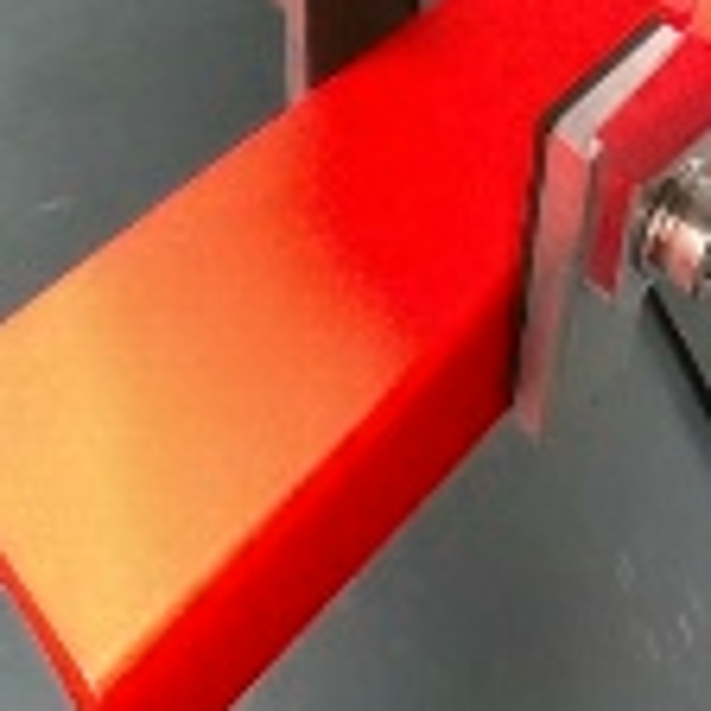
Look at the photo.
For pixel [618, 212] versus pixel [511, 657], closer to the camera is pixel [618, 212].
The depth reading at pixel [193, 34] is 0.347 m.
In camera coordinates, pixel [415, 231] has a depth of 0.126 m.
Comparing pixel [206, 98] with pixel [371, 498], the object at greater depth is pixel [206, 98].
